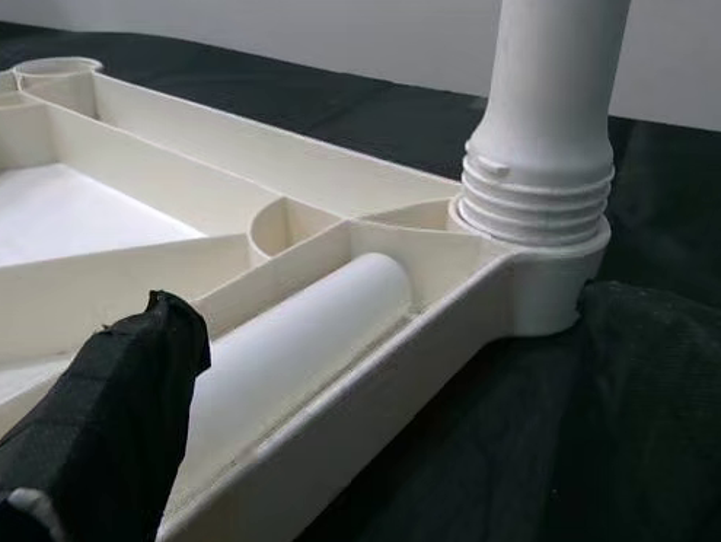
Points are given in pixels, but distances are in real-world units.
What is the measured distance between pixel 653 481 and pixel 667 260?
0.678 feet

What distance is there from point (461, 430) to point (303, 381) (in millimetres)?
50

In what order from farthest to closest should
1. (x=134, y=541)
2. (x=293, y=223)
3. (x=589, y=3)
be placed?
(x=293, y=223)
(x=589, y=3)
(x=134, y=541)

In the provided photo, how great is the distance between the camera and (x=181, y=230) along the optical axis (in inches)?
10.34

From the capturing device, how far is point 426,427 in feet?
0.556

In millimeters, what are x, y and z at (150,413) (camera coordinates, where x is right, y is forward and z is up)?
(-27, 78, -19)

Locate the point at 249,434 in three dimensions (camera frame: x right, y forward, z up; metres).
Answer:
(-0.024, 0.134, -0.036)

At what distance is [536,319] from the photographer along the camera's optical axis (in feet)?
0.652

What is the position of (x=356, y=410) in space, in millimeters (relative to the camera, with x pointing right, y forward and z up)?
(-1, 143, -33)

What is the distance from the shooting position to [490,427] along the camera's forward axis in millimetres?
169

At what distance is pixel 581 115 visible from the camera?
0.177 m

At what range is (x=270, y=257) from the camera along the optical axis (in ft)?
0.651

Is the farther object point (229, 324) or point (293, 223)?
point (293, 223)

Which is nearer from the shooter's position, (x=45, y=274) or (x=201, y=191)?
(x=45, y=274)

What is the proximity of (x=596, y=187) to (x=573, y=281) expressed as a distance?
0.031m

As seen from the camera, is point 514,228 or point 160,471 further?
point 514,228

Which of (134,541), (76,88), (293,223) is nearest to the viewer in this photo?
(134,541)

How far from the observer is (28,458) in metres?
0.061

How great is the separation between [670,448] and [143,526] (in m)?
0.068

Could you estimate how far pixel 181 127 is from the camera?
32.6cm

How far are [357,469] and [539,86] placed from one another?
0.120m

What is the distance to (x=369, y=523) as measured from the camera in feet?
0.467

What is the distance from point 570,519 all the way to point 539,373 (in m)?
0.053
